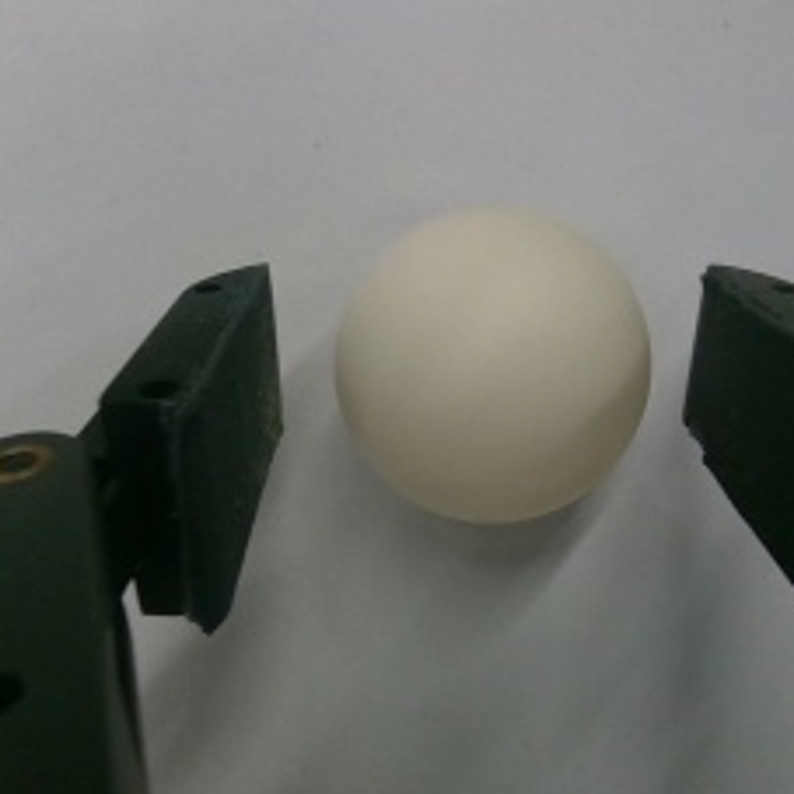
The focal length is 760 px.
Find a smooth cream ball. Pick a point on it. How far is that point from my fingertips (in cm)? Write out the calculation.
Where the fingertips would meet: at (470, 354), depth ≈ 10.8 cm
Smooth cream ball: at (491, 358), depth ≈ 8.1 cm
Ahead = object depth − fingertip depth = 8.1 − 10.8 = -2.7 cm
Right of the fingertips ≈ 0.1 cm
Down from the fingertips ≈ 0.2 cm
Total distance = √(ahead² + right² + down²) = √((-2.7)² + 0.1² + 0.2²) = 2.7 cm
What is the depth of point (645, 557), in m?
0.111
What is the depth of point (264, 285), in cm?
9.5
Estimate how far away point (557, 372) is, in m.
0.083
